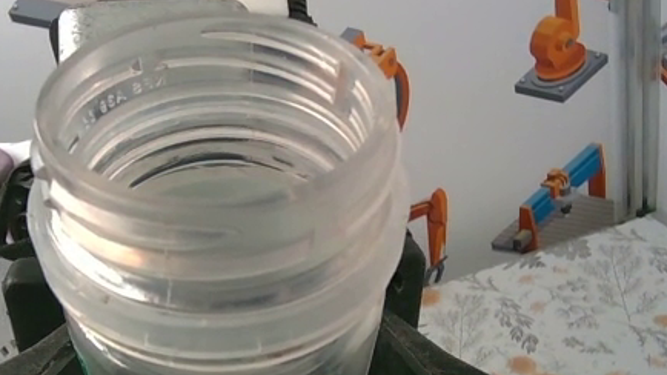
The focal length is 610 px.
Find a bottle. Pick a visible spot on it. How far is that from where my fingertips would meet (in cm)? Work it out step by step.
Where the fingertips would meet: pixel (244, 316), depth ≈ 14.9 cm
Bottle: pixel (260, 332), depth ≈ 9.7 cm
Ahead = object depth - fingertip depth = 9.7 - 14.9 = -5.2 cm
Right of the fingertips ≈ 0.3 cm
Down from the fingertips ≈ -0.4 cm
Distance = sqrt(ahead^2 + right^2 + down^2) = sqrt((-5.2)^2 + 0.3^2 + (-0.4)^2) = 5.2 cm
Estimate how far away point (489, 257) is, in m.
0.922
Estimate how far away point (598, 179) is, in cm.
88.0
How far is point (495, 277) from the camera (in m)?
0.823
